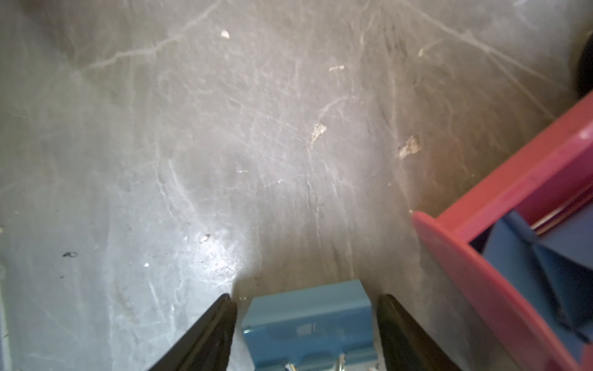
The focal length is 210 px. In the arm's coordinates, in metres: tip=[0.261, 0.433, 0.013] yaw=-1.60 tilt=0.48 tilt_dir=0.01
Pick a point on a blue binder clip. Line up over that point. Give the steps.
Blue binder clip: at (308, 324)
Where the gripper would land: (303, 305)
Error right in the image ≈ 0.002 m
Error up in the image ≈ 0.000 m
Image right, in the arm's axes = (cos(yaw), sin(yaw)) = (cos(-1.60), sin(-1.60)) = (-0.029, -1.000)
Image up, in the arm's axes = (-sin(yaw), cos(yaw)) = (1.000, -0.029)
Move = error right × image right + error up × image up = 0.002 × (-0.029, -1.000) + 0.000 × (1.000, -0.029) = (0.000, -0.002) m
New position = tip + move = (0.261, 0.433) + (0.000, -0.002) = (0.261, 0.431) m
Distance to move = √(0.000² + (-0.002)²) = 0.002 m
Lined up already (within 0.02 m)? 0.002 < 0.02, so yes
